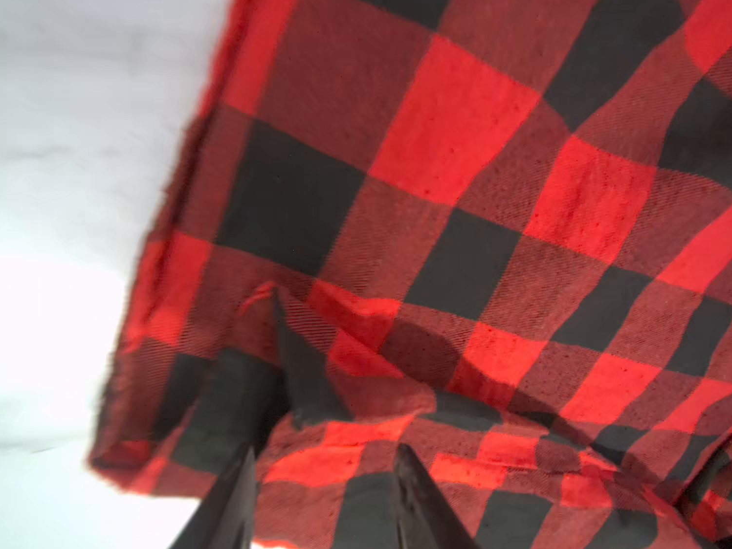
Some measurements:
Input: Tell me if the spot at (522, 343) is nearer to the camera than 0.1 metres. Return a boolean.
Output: false
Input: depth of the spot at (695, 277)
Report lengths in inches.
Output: 7.2
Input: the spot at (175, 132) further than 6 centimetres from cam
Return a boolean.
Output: true
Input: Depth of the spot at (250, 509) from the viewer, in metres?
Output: 0.083
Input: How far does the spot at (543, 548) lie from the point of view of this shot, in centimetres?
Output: 19.3
